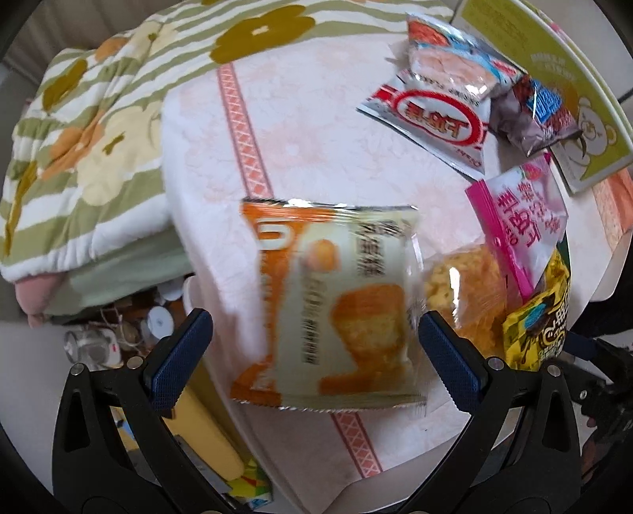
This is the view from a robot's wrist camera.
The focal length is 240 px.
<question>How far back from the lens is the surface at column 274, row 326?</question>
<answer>About 9.8 centimeters from the camera.</answer>
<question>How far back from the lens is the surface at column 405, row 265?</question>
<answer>About 10.7 centimeters from the camera.</answer>
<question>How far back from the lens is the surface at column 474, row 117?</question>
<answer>About 12.7 centimeters from the camera.</answer>
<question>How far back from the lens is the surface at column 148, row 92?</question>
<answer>About 41.0 centimeters from the camera.</answer>
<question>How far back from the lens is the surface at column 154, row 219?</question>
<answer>About 33.8 centimeters from the camera.</answer>
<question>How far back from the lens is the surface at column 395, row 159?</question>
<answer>About 17.2 centimeters from the camera.</answer>
